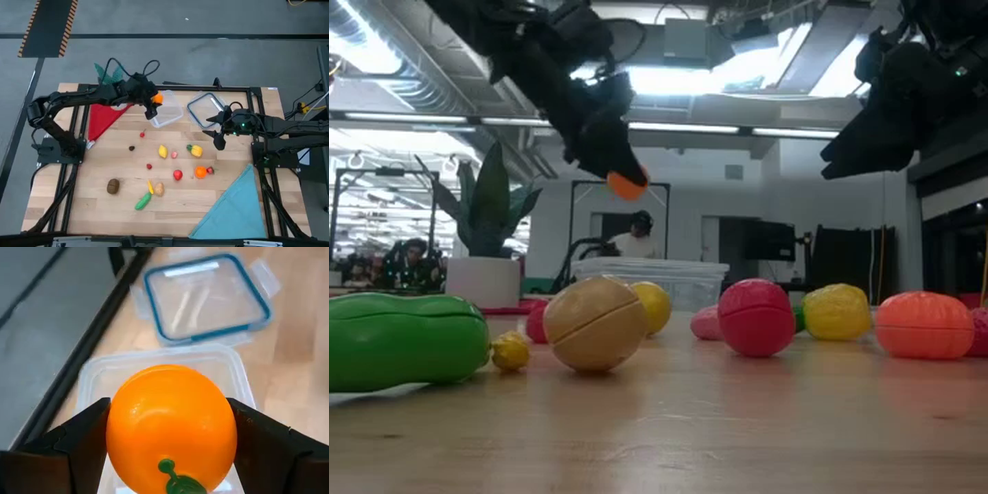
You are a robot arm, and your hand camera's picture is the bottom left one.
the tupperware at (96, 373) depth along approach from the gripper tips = 5.6 inches
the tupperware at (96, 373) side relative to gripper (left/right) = left
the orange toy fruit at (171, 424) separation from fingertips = 1.3 inches
